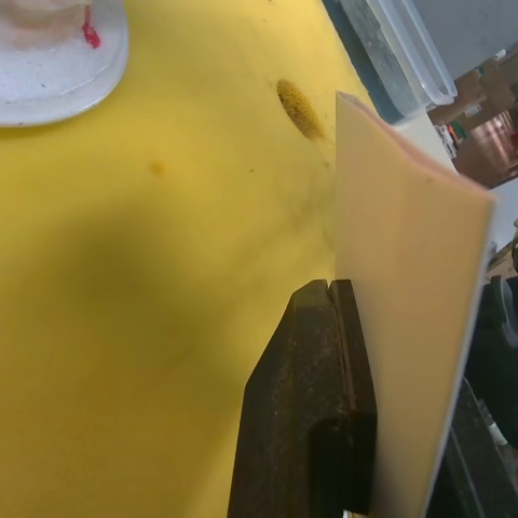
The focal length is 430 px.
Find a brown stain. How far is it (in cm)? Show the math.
Location: (296, 103)
Edges: (280, 80), (318, 138)
Apparent size = sqrt((318 - 280)**2 + (138 - 80)**2) = 69 px
Actual size ~ 4.0 cm
Distance from the camera = focal length * actual size / apparent size = 430 * 4.0 / 69 = 24.9 cm
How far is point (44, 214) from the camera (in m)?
0.113
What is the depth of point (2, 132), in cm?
11.4
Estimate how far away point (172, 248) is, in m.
0.140
